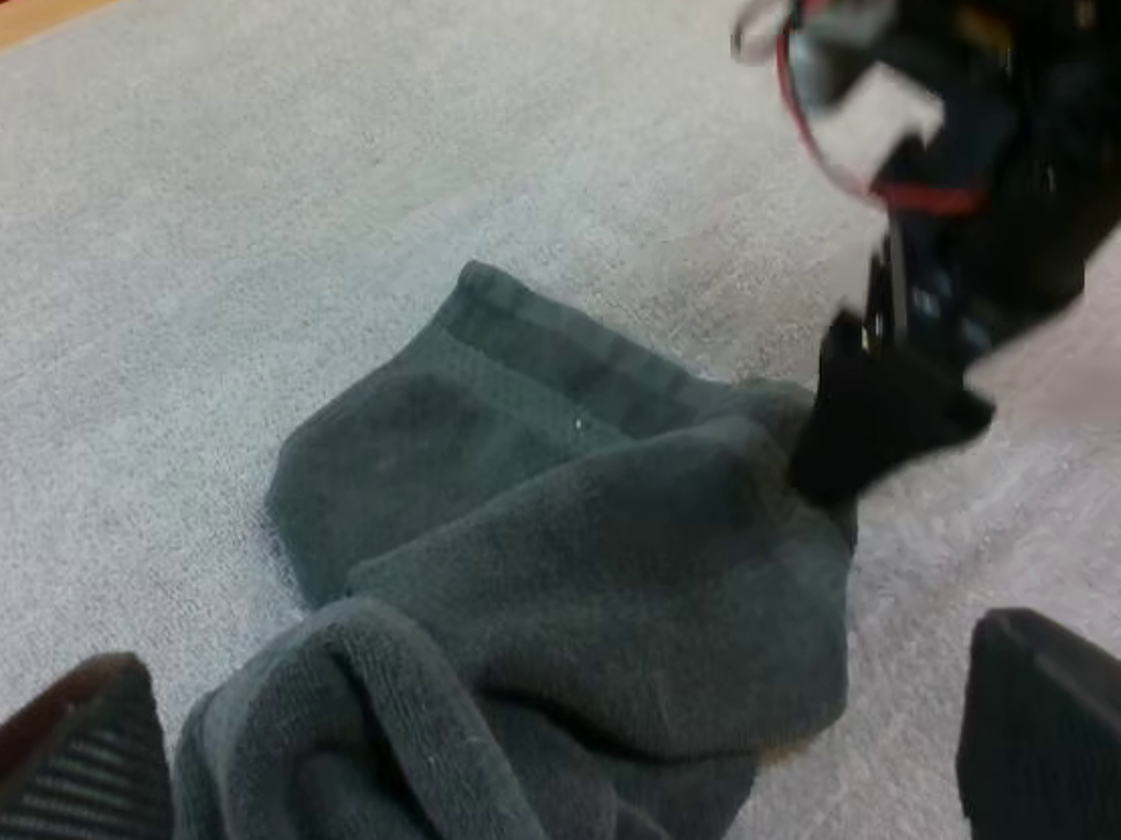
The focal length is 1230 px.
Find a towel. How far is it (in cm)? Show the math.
Position in the image: (565, 571)
Edge pixels: (289, 554), (808, 737)
Size in the image = sqrt((808 - 289)**2 + (737 - 554)**2) = 550 px
Actual size ~ 18.8 cm
Depth = focal length * actual size / size in the image = 1230 * 18.8 / 550 = 42.0 cm
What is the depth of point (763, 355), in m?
0.523
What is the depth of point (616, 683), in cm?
38.0
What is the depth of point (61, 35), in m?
0.614
